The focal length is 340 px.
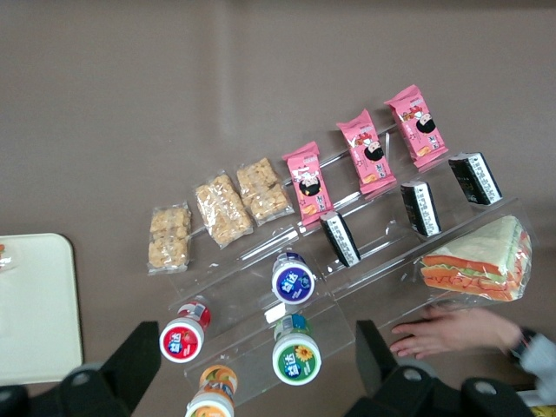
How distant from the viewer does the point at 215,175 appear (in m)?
0.589

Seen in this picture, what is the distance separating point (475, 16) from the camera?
1.916 ft

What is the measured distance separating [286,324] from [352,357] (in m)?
0.257

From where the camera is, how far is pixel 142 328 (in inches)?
5.14

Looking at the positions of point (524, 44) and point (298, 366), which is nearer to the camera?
point (298, 366)

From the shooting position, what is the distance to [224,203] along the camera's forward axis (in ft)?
1.835

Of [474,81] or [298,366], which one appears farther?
[474,81]

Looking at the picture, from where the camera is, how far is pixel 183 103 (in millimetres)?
580

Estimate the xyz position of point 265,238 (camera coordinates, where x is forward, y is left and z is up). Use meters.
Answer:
(0.597, 0.029, -0.052)

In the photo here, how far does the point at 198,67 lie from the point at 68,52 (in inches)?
8.83

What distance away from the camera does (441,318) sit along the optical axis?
0.549 m

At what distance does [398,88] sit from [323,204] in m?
0.254

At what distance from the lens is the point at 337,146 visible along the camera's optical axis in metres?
0.591

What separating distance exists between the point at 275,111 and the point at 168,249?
297 mm

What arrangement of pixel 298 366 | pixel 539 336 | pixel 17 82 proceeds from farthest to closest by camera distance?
pixel 17 82 > pixel 539 336 > pixel 298 366

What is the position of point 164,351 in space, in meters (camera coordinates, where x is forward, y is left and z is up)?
(0.433, 0.153, -0.186)

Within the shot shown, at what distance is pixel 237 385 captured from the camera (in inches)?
18.37

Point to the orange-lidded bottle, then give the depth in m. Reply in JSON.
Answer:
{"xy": [213, 393], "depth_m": 0.392}
